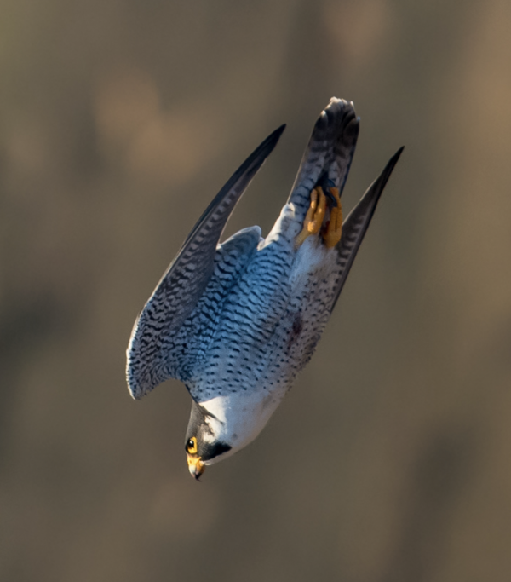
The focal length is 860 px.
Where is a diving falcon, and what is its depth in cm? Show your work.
Pixel: (255, 295)
Opposite edges: (188, 466), (354, 111)
Apparent size = sqrt((354 - 188)^2 + (466 - 111)^2) = 392 px
Real size ≈ 42.0 cm
Depth = focal length * real size / apparent size = 860 * 42.0 / 392 = 92.1 cm
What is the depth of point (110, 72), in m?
1.016
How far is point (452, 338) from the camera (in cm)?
111.4
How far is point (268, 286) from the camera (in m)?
0.914
